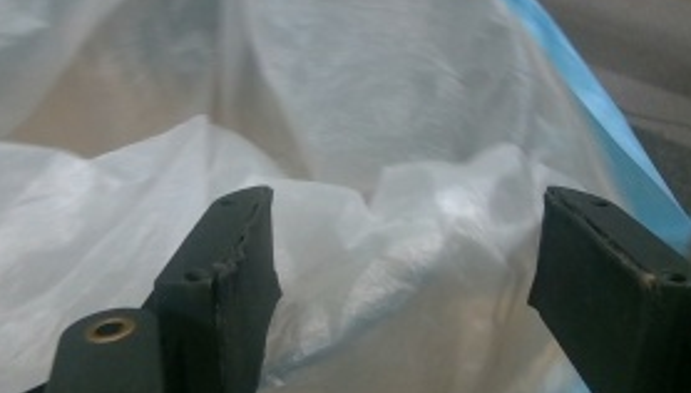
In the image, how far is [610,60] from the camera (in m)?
1.602

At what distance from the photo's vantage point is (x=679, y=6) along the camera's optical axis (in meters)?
1.812

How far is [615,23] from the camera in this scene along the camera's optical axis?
1.736 m

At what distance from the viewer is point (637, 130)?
1.407m

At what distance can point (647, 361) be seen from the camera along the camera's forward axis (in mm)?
70

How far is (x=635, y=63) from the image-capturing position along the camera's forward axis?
1598 millimetres

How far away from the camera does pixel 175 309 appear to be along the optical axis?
70mm

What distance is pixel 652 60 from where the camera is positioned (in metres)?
1.612

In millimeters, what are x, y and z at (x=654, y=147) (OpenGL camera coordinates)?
(796, 125, -1362)

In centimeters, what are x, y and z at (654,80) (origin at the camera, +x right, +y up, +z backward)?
(90.6, 33.8, -154.5)

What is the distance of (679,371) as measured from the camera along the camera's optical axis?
0.070 m
